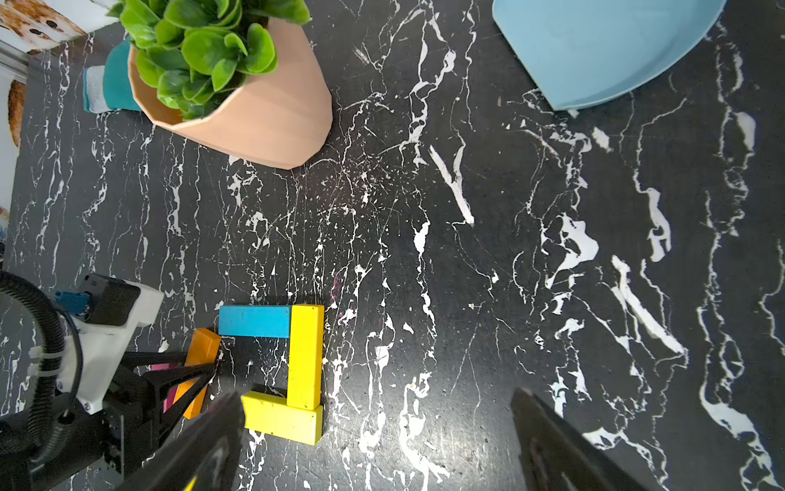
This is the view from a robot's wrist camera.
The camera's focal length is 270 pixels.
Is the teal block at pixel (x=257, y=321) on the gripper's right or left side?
My answer: left.
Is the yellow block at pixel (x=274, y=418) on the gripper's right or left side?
My answer: left.
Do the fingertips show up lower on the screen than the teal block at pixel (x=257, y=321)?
Yes.
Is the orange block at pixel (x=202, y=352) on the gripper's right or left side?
My answer: left.
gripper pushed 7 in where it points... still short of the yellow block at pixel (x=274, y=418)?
No
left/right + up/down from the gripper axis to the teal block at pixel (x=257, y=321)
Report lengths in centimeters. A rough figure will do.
To line the gripper up with the teal block at pixel (x=257, y=321) in its own frame, it should move 13 cm to the left and 10 cm down.
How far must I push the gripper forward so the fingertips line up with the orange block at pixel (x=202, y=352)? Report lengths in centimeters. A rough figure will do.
16 cm in the pointing direction.
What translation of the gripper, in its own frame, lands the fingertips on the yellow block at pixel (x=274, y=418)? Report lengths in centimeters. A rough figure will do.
It's 11 cm to the left, 17 cm down and 11 cm forward in the gripper's frame.
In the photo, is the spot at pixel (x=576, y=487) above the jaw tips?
No.
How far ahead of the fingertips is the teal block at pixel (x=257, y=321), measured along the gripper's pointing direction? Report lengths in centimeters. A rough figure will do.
16 cm along the approach axis.
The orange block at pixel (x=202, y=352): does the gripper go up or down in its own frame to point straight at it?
In the gripper frame, pointing straight at the orange block at pixel (x=202, y=352) requires the gripper to move down.
